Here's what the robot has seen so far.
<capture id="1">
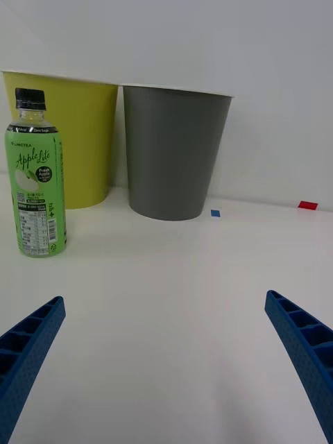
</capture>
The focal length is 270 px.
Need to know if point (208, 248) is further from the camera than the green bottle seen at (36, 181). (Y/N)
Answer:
Y
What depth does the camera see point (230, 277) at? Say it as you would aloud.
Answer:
thirty-seven centimetres
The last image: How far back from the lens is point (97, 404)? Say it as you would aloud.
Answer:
twenty centimetres
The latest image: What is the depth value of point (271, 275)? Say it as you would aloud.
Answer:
thirty-nine centimetres
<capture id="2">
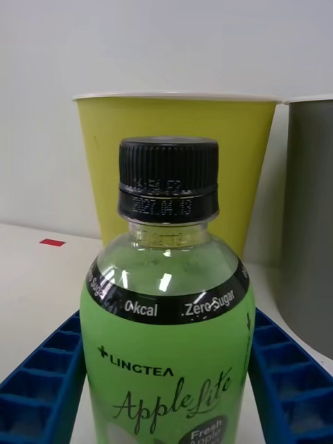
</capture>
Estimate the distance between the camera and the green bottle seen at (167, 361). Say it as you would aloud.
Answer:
nine centimetres
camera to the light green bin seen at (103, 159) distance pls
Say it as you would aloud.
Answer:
twenty-three centimetres
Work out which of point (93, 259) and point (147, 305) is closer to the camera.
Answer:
point (147, 305)
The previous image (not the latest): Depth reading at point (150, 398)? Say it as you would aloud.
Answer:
twenty-one centimetres
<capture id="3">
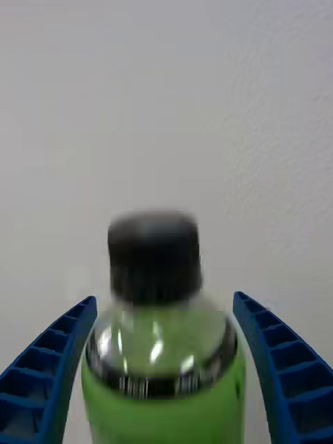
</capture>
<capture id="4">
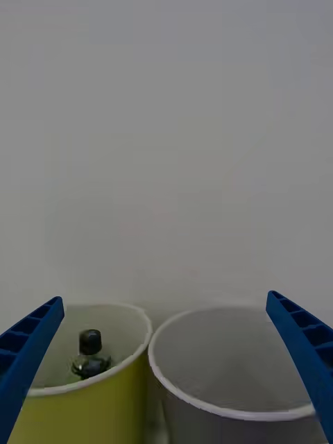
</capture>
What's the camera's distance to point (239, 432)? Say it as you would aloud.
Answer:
twenty-two centimetres
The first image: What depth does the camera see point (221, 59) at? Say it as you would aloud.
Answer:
fifty-four centimetres
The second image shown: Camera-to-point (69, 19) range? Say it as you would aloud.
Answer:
thirty-six centimetres
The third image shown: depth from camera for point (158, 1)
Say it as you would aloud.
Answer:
twenty-three centimetres
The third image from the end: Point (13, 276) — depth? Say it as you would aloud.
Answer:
thirty-nine centimetres
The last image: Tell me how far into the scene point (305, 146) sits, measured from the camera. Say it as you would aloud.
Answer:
thirty-five centimetres
